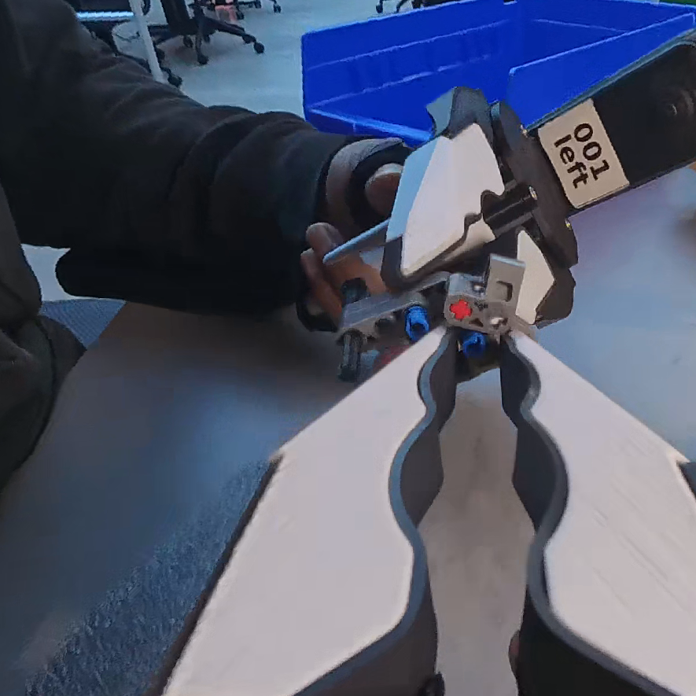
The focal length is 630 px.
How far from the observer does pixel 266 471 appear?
97 millimetres

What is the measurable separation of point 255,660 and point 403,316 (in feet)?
0.31

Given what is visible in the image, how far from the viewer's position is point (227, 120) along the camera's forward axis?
378 mm

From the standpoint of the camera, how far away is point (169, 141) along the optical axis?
38.4 centimetres

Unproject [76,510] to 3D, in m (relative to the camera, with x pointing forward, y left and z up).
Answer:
(0.282, 0.104, -0.068)

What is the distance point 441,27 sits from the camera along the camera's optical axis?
2.006 feet

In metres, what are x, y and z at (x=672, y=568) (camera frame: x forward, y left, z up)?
(0.068, -0.040, -0.027)

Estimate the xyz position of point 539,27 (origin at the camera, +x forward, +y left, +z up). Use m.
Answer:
(0.656, -0.206, 0.330)

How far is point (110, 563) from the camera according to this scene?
0.26 metres

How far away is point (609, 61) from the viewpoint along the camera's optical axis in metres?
0.46

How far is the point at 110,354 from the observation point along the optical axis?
37.9cm

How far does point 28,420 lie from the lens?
0.32m

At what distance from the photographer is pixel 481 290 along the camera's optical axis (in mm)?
138
